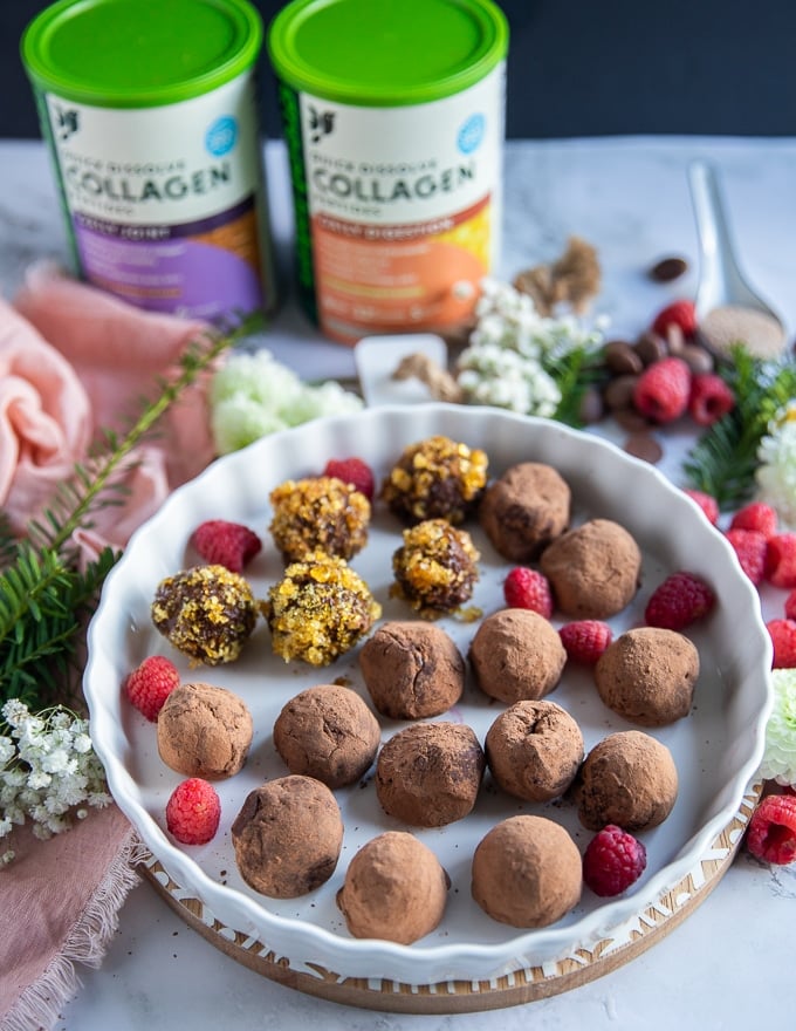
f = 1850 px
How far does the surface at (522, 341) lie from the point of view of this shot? roughly 76.0 centimeters
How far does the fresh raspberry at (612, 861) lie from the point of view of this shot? roughly 58.0 centimeters
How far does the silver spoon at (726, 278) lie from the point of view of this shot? roughly 81.3 centimeters
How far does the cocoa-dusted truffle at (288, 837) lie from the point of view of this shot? roughly 58.0 centimeters
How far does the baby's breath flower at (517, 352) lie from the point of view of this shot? roughly 76.3 centimeters
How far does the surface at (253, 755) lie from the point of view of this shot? roughly 62.5 centimeters
